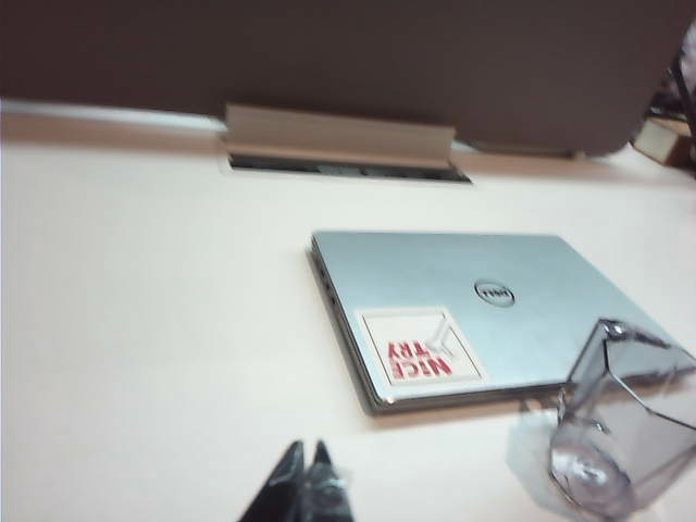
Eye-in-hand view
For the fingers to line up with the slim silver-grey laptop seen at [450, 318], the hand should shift 8.9 cm right.
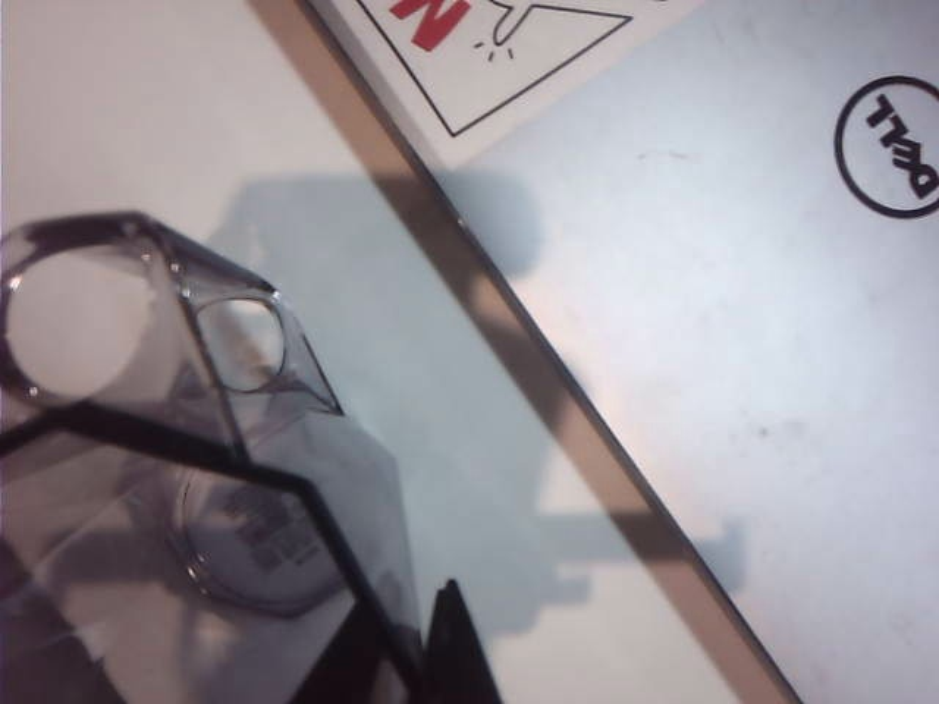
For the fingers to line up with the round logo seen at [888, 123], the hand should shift 12.1 cm right.
